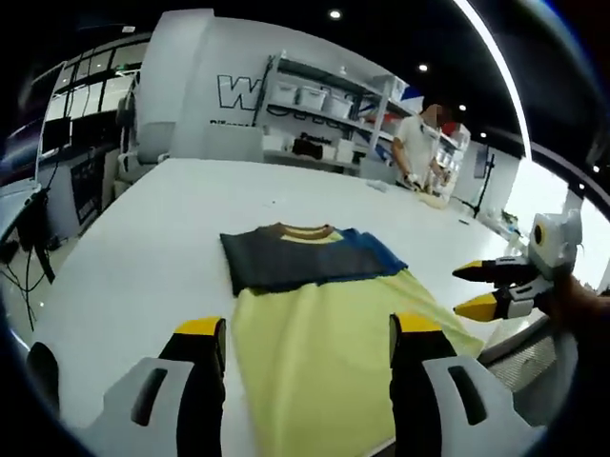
Which of the spot at pixel [384, 103] and the spot at pixel [324, 393] is the camera farther from? Reply in plain English.
As for the spot at pixel [384, 103] and the spot at pixel [324, 393], the farther away is the spot at pixel [384, 103].

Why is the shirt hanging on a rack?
The shirt isn't on a rack; it is laid out on the table.

I'd like to know which is nearer the camera: the spot at pixel [265, 335] or the spot at pixel [237, 357]. Reply in plain English.
Looking at the spot at pixel [265, 335] and the spot at pixel [237, 357], the camera sits closer to the spot at pixel [237, 357].

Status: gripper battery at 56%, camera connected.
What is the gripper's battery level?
56%

From the camera's point of view, is the spot at pixel [390, 110] or the table located at [143, 257] farther away? Reply in plain English.
Of the two, the table located at [143, 257] and the spot at pixel [390, 110], the farther is the spot at pixel [390, 110].

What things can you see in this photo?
A shirt on a white table, gripper fingers with yellow tips, shelves holding bins, a person in a light top, and ceiling lights.

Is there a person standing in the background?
Yes, a person is standing at the far side of the table.

